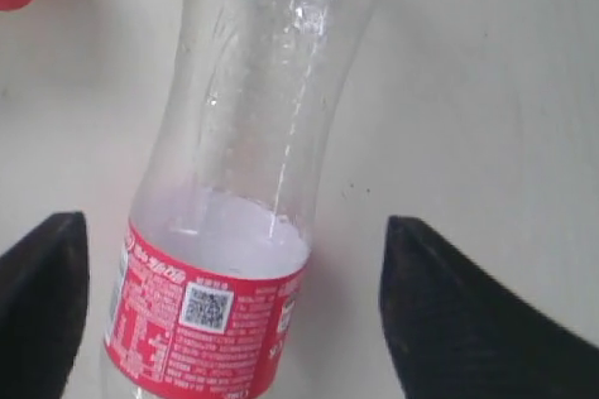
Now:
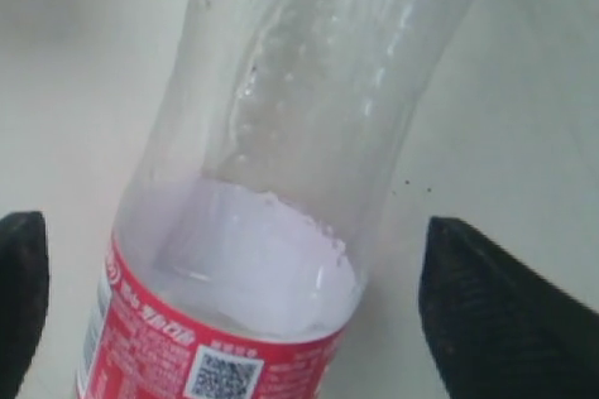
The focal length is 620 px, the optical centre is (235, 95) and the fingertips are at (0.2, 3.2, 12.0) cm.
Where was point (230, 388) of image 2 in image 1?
[211, 314]
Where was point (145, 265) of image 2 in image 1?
[151, 231]
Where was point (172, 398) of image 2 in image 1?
[171, 325]
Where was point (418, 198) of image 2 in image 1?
[362, 197]
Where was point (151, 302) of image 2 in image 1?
[155, 254]
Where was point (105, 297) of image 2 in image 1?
[124, 262]
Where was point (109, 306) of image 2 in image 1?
[127, 266]
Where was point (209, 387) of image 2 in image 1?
[196, 314]
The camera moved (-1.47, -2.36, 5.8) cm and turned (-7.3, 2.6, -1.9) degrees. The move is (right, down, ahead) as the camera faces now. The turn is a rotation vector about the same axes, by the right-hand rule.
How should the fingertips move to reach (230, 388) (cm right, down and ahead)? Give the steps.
In image 1: (211, 314)
Lens distortion: small
Corrected for the turn = (211, 314) rotated by (7.3, -2.6, 1.9) degrees = (178, 228)
Shift in y = 228 - 388 = -160 px
Pixels from centre = 228 - 95 = 133 px
Depth = (focal length * move down - pixels from centre * move ahead) / shift = (620 * (-2.36) - 133 * 5.8) / (-160) = (-1463.2 - 771.4) / (-160) = -2234.6 / (-160) = 14.0 cm
Right of the camera = (x - centre x) * depth / focal length = (230 - 235) * 14.0 / 620 = -0.1 cm
Down from the camera = (y - centre y) * depth / focal length = (388 - 95) * 14.0 / 620 = 6.6 cm
Offset = (right, down, depth) - fingertips = (-0.1, 6.6, 14.0) - (0.2, 3.2, 12.0) = (-0.3, 3.4, 2.0) cm
Between the fingers? no
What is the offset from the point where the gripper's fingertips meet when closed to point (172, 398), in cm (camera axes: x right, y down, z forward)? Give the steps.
In image 1: (171, 325)
Lens distortion: small
Corrected for the turn = (171, 325) rotated by (7.3, -2.6, 1.9) degrees = (139, 237)
Shift in y = 237 - 398 = -161 px
Pixels from centre = 237 - 95 = 142 px
Depth = (focal length * move down - pixels from centre * move ahead) / shift = (620 * (-2.36) - 142 * 5.8) / (-161) = (-1463.2 - 823.6) / (-161) = -2286.8 / (-161) = 14.2 cm
Right of the camera = (x - centre x) * depth / focal length = (172 - 235) * 14.2 / 620 = -1.4 cm
Down from the camera = (y - centre y) * depth / focal length = (398 - 95) * 14.2 / 620 = 6.9 cm
Offset = (right, down, depth) - fingertips = (-1.4, 6.9, 14.2) - (0.2, 3.2, 12.0) = (-1.6, 3.7, 2.2) cm
Between the fingers? no
